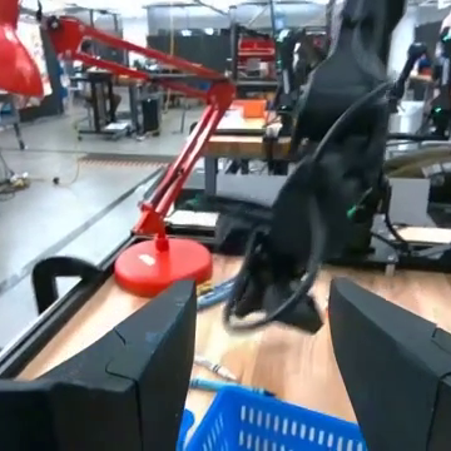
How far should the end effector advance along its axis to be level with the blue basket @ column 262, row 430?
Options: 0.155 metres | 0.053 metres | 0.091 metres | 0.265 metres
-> 0.155 metres
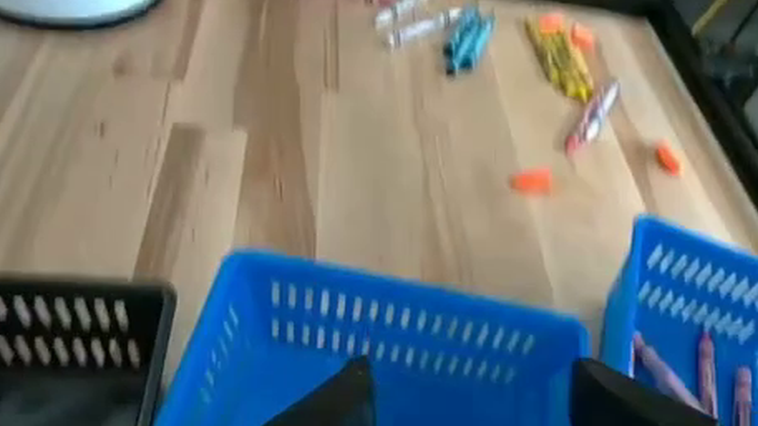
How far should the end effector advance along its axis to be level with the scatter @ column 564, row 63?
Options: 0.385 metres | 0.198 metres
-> 0.385 metres
